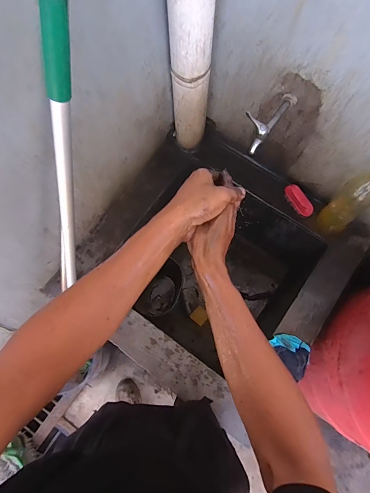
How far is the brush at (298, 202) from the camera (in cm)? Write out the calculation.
Edges: (287, 186), (310, 216)
Actual span across the line of sight ~ 13.4 cm
Apparent span = sqrt((310 - 287)**2 + (216 - 186)**2) = 38 px
Focal length ~ 310 px
Distance from the camera = focal length * actual span / apparent span = 310 * 13.4 / 38 = 109.3 cm
